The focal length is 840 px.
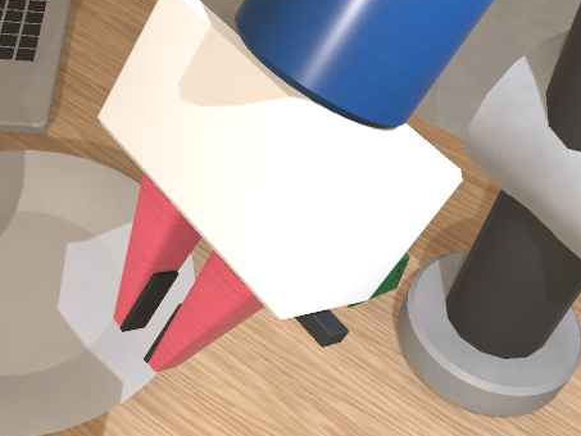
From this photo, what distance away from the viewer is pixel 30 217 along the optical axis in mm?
629

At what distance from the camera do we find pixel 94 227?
2.069ft

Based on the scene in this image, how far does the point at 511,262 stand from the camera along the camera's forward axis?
51.8cm

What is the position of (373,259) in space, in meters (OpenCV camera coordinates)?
(0.026, 0.013, 0.272)

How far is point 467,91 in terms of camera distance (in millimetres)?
1860

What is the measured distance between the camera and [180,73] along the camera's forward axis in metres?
0.273

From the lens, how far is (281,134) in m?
0.251

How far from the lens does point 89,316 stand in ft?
1.897

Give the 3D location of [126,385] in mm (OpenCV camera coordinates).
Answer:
(-105, 107, 533)

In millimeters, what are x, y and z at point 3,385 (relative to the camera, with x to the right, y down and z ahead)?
(-184, 108, 528)

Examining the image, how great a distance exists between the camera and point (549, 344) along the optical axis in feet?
1.935

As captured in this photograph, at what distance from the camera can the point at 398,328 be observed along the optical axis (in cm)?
61.4

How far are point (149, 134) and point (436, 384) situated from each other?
0.361 m
